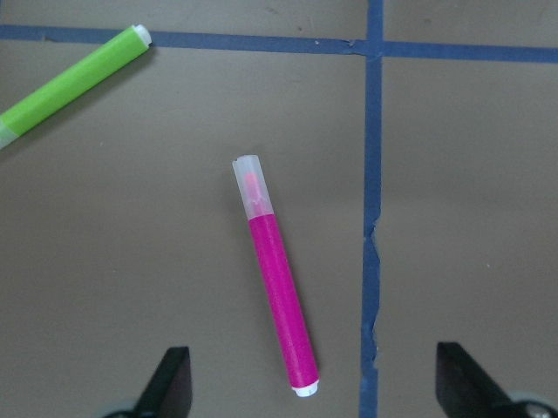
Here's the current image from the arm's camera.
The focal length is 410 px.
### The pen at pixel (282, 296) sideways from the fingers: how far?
Around 1.1 cm left.

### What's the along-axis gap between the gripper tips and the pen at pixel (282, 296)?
That'd be 5.9 cm.

